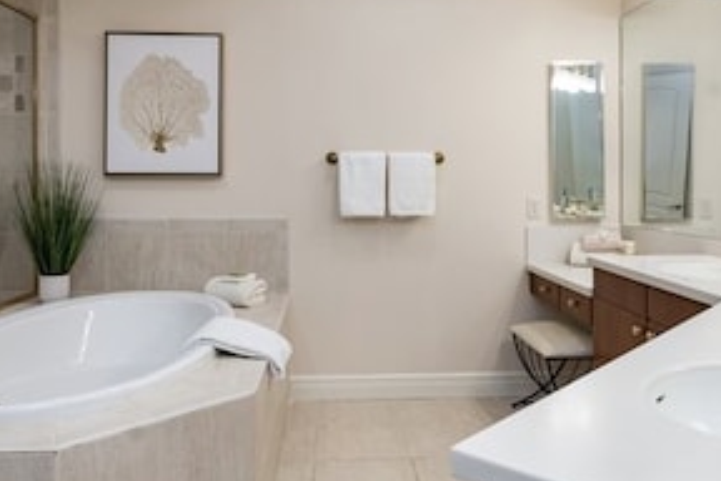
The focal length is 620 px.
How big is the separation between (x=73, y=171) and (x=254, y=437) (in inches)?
75.3

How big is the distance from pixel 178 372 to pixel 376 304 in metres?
1.45

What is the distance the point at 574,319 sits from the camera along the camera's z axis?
3.07 metres

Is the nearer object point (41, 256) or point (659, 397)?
point (659, 397)

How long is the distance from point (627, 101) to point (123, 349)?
2740 millimetres

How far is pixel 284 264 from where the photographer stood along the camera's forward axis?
10.4 ft

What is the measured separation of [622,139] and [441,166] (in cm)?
96

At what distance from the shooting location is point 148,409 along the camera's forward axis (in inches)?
65.7

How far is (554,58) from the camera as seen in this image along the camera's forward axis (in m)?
3.13

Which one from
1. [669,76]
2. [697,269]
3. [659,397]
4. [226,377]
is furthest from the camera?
[669,76]

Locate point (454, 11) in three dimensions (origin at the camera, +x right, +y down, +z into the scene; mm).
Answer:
(490, -1197, 3074)

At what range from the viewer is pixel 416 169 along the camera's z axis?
306cm

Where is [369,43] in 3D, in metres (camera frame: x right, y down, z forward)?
(0.05, -1.02, 3.07)

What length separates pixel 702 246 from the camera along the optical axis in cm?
263

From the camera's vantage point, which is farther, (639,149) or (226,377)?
(639,149)

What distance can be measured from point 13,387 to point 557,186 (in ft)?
8.69

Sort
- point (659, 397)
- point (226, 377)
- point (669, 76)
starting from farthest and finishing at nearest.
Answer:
1. point (669, 76)
2. point (226, 377)
3. point (659, 397)

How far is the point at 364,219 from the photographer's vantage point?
3.17 metres

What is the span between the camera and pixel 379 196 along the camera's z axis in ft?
10.1

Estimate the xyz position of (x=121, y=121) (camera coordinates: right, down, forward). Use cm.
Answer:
(-118, -61, 304)

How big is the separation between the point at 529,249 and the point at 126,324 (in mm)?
2002

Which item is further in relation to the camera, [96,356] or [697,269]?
[96,356]

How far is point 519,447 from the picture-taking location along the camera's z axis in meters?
0.78
